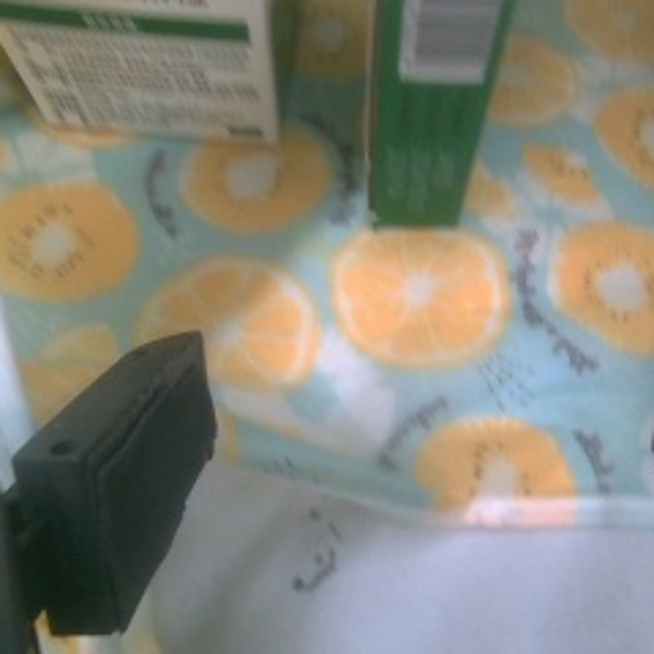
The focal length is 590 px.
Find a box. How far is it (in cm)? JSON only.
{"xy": [437, 36], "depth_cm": 13.0}
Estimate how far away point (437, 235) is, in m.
0.182
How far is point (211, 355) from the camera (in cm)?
15.8
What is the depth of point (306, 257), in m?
0.174
